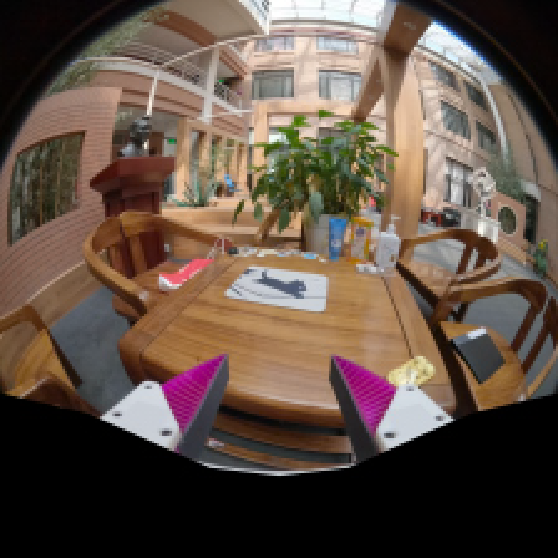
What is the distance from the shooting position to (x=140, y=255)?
3.426 ft

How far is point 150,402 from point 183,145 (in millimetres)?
6067

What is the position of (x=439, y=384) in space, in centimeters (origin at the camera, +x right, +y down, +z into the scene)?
(29.7, 19.8, 28.0)

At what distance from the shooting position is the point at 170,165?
1501 millimetres

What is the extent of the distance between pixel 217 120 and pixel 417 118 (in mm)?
6204

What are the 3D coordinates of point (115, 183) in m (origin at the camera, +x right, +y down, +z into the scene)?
(-1.151, -0.671, 1.084)

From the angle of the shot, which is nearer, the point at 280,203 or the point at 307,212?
the point at 307,212

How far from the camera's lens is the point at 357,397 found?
0.097 m

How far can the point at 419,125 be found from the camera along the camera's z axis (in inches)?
47.18

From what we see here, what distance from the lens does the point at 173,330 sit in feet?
1.375

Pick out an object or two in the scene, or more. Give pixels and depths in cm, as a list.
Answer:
- large green leafy potted plant (325, 170): 114.1 cm
- pale grey rectangular mat (270, 292): 58.0 cm
- yellow slip (414, 372): 30.3 cm

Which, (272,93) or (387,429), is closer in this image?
(387,429)

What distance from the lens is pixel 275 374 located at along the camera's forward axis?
336 millimetres

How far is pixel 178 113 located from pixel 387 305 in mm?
5906

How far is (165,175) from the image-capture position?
4.980 ft

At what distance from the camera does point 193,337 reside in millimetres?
406

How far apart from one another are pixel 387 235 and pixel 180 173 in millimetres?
5638
